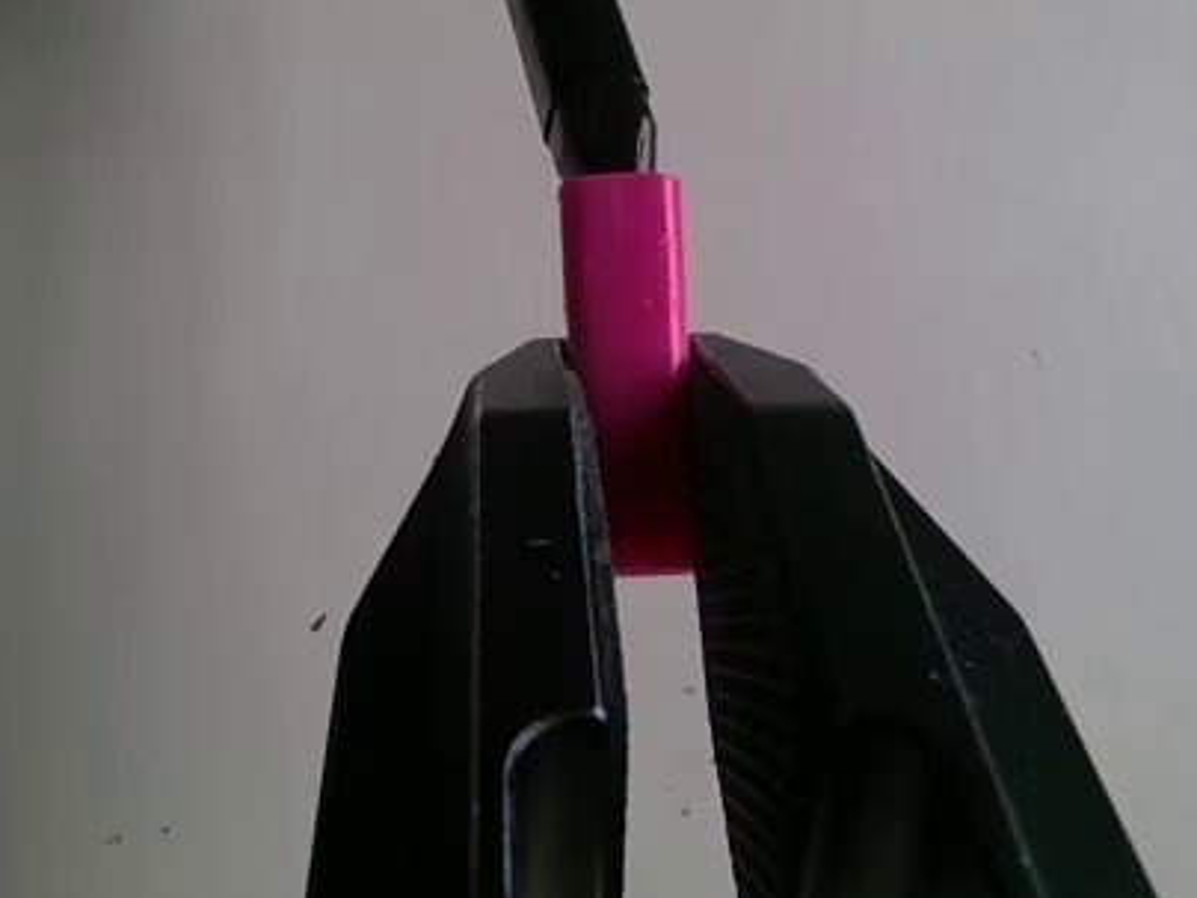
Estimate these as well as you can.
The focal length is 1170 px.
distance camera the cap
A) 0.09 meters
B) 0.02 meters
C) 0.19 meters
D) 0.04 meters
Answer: A) 0.09 meters
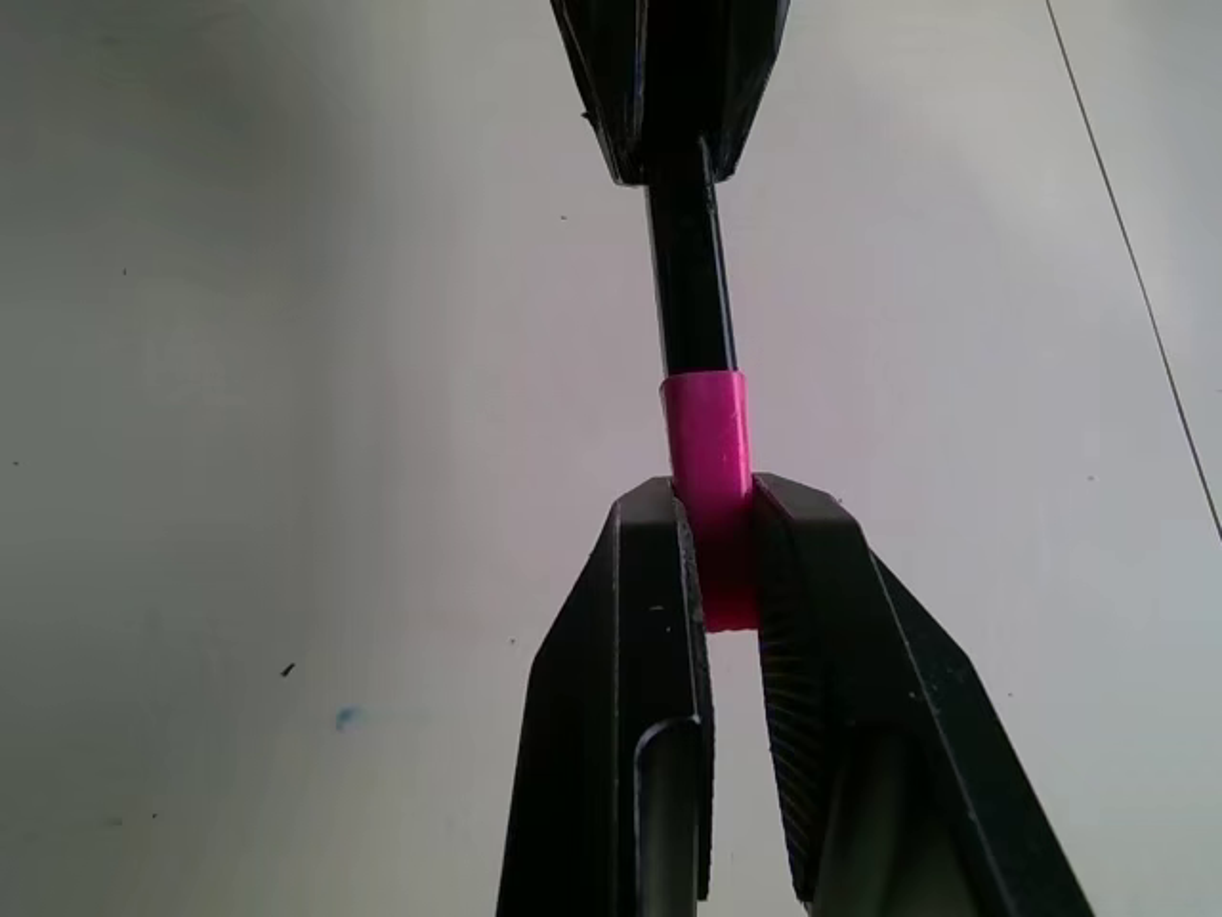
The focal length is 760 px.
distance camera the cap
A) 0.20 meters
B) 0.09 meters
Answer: B) 0.09 meters
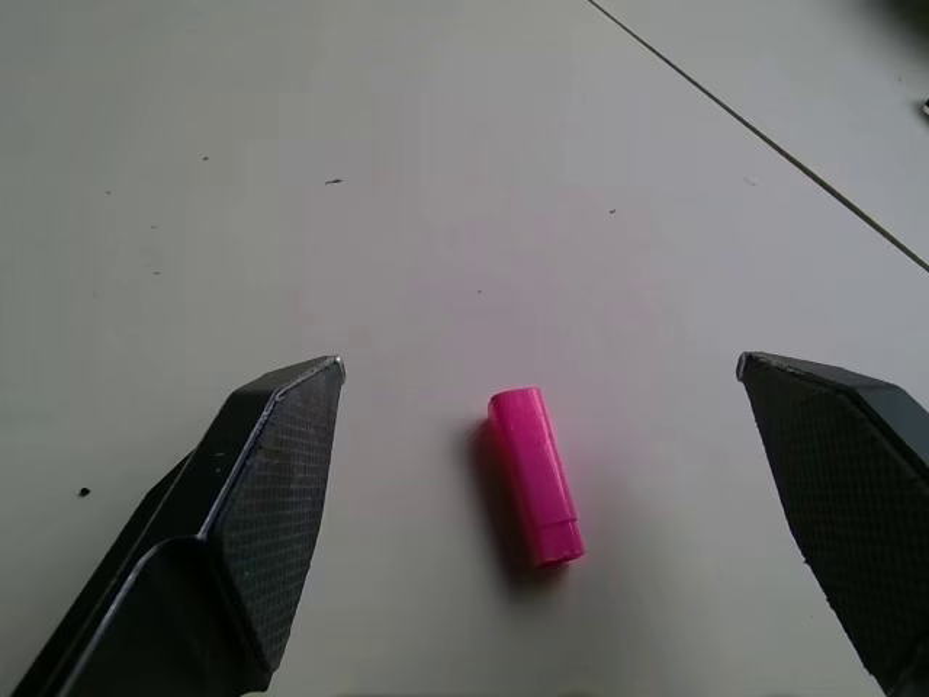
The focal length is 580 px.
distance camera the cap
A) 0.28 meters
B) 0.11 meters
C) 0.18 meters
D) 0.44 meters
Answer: B) 0.11 meters
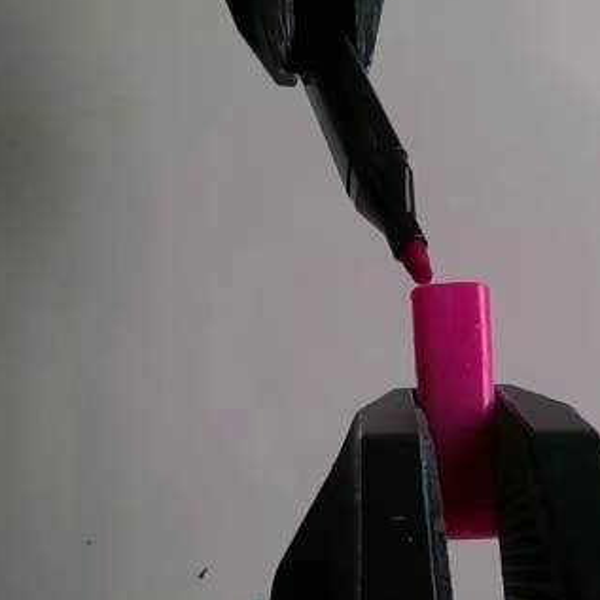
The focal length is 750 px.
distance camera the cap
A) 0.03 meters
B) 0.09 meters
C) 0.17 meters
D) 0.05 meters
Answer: B) 0.09 meters
